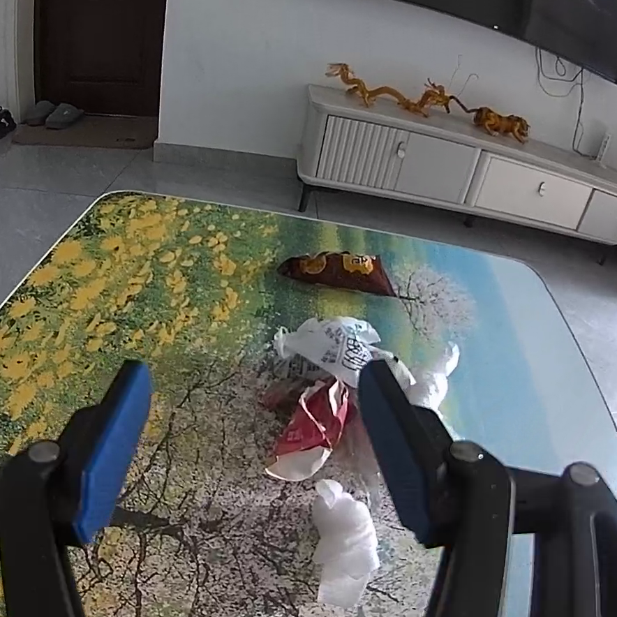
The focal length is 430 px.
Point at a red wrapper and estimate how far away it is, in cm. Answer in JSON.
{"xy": [312, 424], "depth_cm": 24.1}
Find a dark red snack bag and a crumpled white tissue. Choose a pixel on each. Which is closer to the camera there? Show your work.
Dark red snack bag: pixel (336, 268), depth ~ 40.2 cm
Crumpled white tissue: pixel (345, 542), depth ~ 18.4 cm
Depths: 18.4 < 40.2
Closer: crumpled white tissue
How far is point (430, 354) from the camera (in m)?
0.353
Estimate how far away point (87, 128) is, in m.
2.107
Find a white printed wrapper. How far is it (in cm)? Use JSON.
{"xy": [331, 343], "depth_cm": 28.2}
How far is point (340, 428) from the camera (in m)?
0.245
